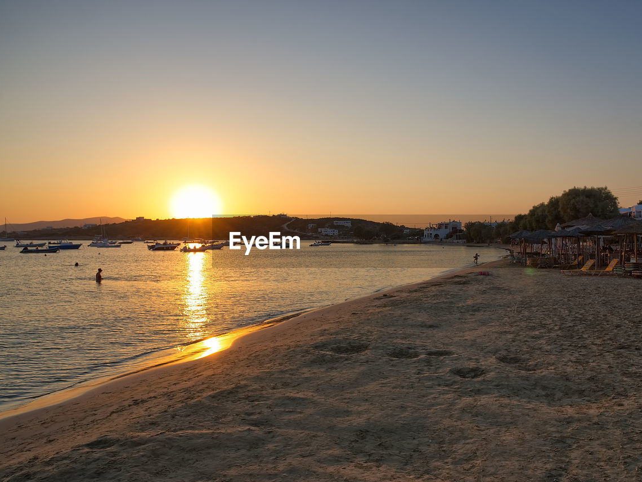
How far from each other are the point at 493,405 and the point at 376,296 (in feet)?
51.7

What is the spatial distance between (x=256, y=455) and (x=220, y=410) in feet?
5.44

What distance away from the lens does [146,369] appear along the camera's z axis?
411 inches

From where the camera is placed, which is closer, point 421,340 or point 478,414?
point 478,414

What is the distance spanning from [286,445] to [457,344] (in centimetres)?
572

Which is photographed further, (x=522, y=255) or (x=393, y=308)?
(x=522, y=255)

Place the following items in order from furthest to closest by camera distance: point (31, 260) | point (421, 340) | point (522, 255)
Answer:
1. point (31, 260)
2. point (522, 255)
3. point (421, 340)

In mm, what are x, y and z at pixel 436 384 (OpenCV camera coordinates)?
(1758, 2196, 6904)

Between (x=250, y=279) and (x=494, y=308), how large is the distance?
28.0 meters

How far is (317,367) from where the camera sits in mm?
8295

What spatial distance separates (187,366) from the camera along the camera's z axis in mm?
10008

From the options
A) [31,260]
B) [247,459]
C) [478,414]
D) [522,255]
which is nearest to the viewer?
[247,459]

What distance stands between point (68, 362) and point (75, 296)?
59.1ft

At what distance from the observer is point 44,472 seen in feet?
15.4

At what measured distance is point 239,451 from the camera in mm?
4837

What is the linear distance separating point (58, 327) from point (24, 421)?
36.0 ft

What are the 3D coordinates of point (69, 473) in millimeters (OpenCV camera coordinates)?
(-2552, 2363, 4587)

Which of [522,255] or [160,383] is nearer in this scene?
[160,383]

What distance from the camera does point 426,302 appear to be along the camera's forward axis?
16.9 metres

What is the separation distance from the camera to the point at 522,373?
24.0 ft

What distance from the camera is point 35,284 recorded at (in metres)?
35.5

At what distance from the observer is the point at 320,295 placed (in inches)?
1043

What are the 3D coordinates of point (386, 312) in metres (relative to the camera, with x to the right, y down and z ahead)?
(2.16, 2.39, 14.99)
